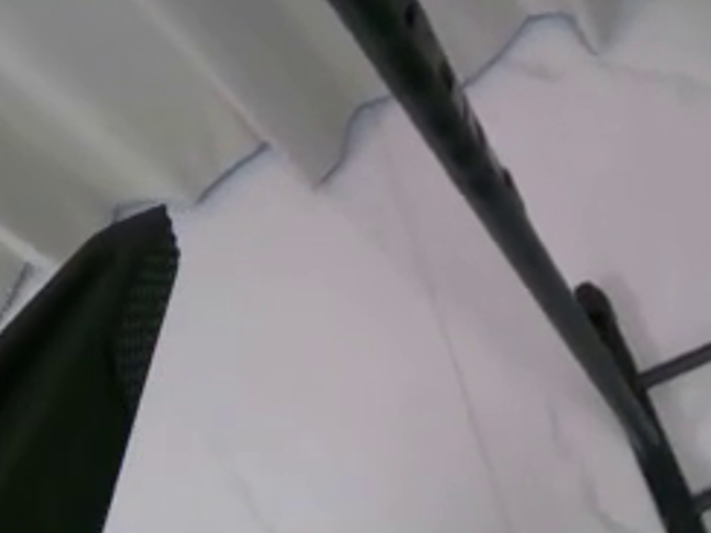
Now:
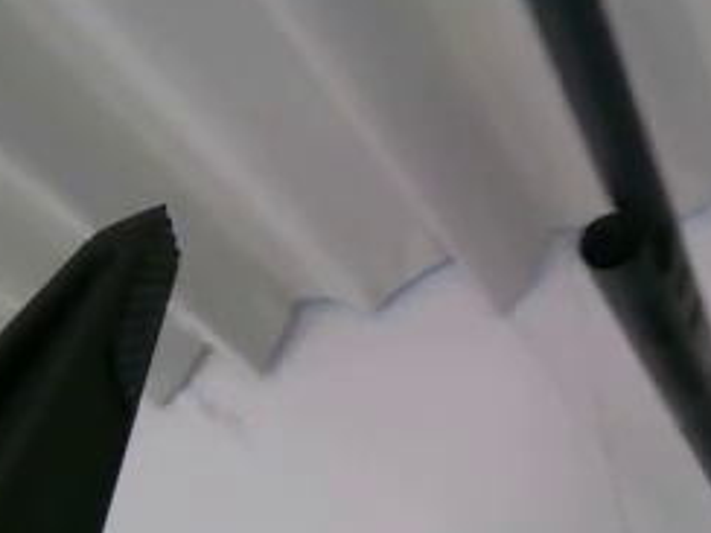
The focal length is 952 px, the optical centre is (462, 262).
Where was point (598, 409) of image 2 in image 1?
[417, 253]
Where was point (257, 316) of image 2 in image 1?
[76, 226]
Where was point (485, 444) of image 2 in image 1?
[316, 304]
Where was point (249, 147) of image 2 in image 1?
[34, 38]
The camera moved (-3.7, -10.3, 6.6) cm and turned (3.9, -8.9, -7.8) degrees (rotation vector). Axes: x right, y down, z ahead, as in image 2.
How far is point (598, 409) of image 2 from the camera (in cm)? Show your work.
Match in image 1: (417, 253)
Lens distortion: small
Corrected for the turn = (417, 253) rotated by (-3.9, 8.9, 7.8) degrees = (562, 322)
Parallax in y = 322 - 409 = -87 px
Pixels from centre = 322 - 262 = 60 px
Depth = (focal length × move down - pixels from centre × move ahead) / parallax = (952 × (-10.3) - 60 × 6.6) / (-87) = (-9805.6 - 396) / (-87) = -10201.6 / (-87) = 117.3 cm
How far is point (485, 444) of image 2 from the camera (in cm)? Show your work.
Match in image 1: (316, 304)
Lens distortion: small
Corrected for the turn = (316, 304) rotated by (-3.9, 8.9, 7.8) degrees = (456, 358)
Parallax in y = 358 - 444 = -86 px
Pixels from centre = 358 - 262 = 96 px
Depth = (focal length × move down - pixels from centre × move ahead) / parallax = (952 × (-10.3) - 96 × 6.6) / (-86) = (-9805.6 - 633.6) / (-86) = -10439.2 / (-86) = 121.4 cm
